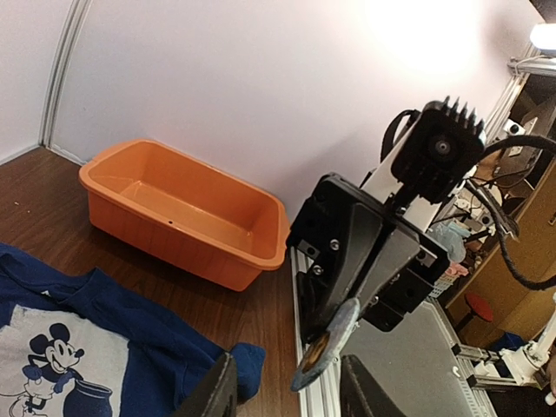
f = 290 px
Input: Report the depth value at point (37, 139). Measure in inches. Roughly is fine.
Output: 22
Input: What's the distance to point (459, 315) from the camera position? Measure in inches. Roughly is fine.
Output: 97
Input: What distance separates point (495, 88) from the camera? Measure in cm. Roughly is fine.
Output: 58
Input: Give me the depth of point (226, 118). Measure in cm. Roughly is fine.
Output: 62
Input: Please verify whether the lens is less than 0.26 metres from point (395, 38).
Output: no
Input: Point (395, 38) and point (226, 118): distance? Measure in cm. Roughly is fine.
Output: 43
